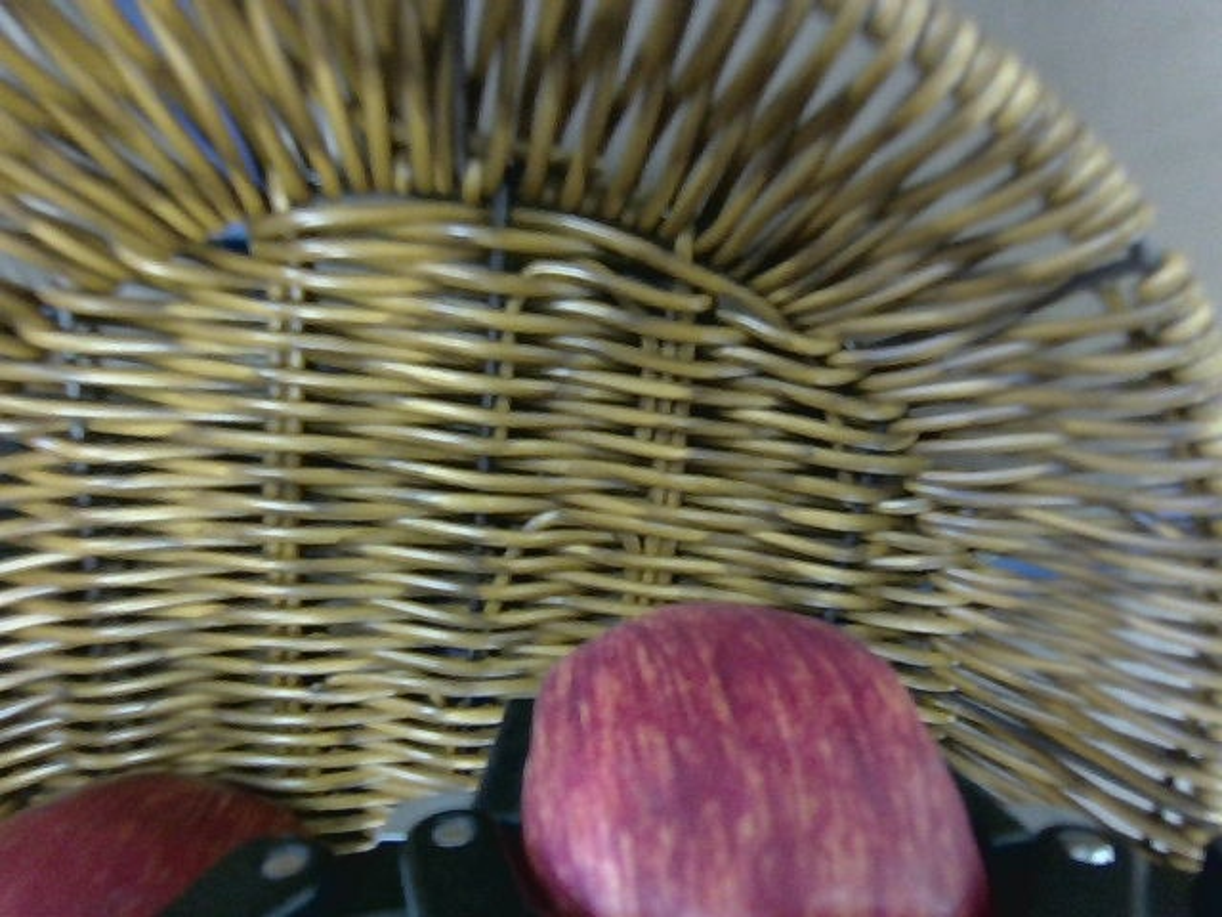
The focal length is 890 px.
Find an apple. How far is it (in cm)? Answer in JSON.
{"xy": [732, 763], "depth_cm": 10.5}
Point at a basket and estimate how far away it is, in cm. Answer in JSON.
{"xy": [455, 335], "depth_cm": 15.0}
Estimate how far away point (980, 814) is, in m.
0.11
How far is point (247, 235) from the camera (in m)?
0.14
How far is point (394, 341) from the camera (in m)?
0.15
